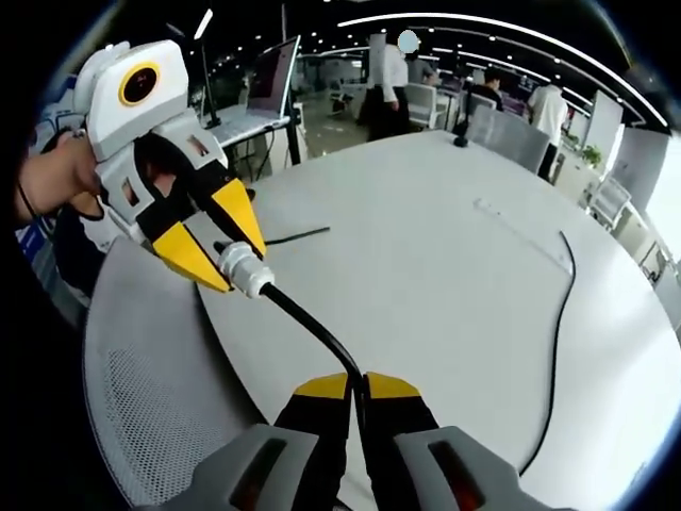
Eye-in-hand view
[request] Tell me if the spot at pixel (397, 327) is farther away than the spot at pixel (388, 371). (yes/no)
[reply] yes
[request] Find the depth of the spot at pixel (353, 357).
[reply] 9.9in
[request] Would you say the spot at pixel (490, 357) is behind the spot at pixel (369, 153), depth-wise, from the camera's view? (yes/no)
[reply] no
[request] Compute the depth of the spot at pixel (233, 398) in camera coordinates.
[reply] 8.5in
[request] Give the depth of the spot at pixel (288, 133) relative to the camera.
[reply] 25.0in
